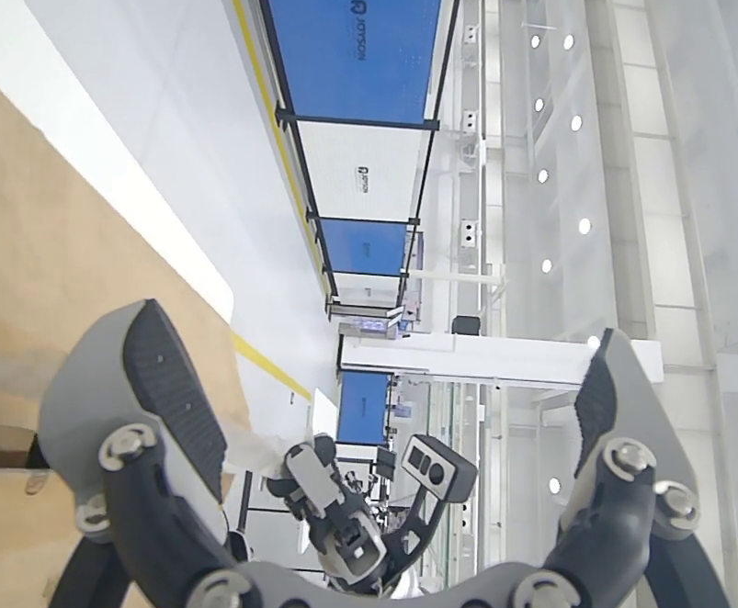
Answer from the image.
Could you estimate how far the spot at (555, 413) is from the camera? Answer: Around 722.0 cm
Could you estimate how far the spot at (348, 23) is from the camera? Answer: Around 241.6 cm
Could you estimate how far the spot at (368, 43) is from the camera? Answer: Around 251.5 cm
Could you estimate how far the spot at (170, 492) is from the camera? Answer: Around 7.6 cm
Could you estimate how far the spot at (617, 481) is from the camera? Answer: Around 6.8 cm
